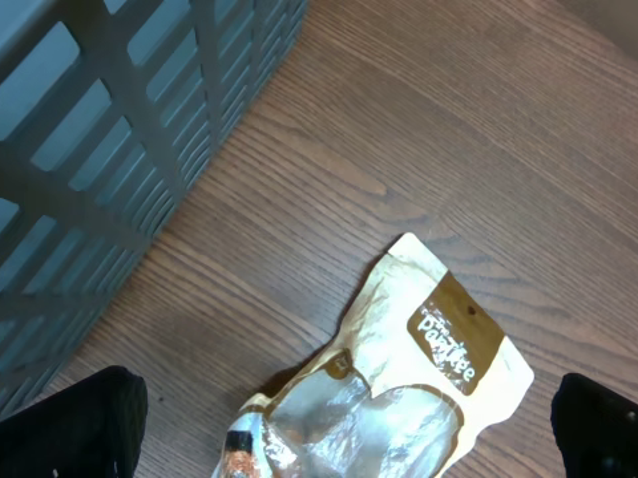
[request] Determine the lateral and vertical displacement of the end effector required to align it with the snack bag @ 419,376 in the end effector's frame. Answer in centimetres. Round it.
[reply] right: 5 cm, down: 14 cm
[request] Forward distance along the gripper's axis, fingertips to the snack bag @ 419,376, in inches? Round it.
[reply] roughly 6 in
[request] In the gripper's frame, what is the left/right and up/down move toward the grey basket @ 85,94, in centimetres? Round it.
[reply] left: 7 cm, up: 6 cm
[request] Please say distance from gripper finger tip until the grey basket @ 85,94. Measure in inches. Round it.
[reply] roughly 4 in
